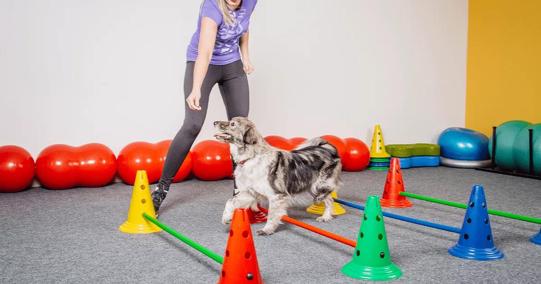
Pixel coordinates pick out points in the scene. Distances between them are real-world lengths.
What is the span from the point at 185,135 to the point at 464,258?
1827 millimetres

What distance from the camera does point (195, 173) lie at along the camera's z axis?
4602 mm

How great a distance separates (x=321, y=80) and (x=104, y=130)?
263cm

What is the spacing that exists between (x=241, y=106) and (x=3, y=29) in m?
2.55

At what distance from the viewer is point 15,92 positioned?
4176mm

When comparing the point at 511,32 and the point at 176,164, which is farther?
the point at 511,32

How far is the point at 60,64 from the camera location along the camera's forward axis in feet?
14.2

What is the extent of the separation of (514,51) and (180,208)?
15.9 feet

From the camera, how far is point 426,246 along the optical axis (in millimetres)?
2354

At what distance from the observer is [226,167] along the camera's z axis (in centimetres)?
456

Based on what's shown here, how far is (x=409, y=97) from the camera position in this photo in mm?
6230

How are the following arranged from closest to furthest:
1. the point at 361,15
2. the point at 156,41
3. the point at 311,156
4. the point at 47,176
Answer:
the point at 311,156 < the point at 47,176 < the point at 156,41 < the point at 361,15

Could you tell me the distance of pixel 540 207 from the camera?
3.37m

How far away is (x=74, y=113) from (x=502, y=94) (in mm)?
5269

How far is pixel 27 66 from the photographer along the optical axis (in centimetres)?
421

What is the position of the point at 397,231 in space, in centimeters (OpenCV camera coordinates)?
(75, 53, 266)

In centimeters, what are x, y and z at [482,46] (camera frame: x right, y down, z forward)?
(297, -134, 632)

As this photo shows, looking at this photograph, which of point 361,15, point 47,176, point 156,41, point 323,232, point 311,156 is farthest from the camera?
point 361,15

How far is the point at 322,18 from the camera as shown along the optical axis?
5.56 metres

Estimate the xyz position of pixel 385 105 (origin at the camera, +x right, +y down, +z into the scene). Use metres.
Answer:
(1.54, -0.49, 6.06)

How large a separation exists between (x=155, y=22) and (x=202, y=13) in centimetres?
204

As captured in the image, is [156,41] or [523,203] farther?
[156,41]

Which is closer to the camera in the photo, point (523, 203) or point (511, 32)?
point (523, 203)
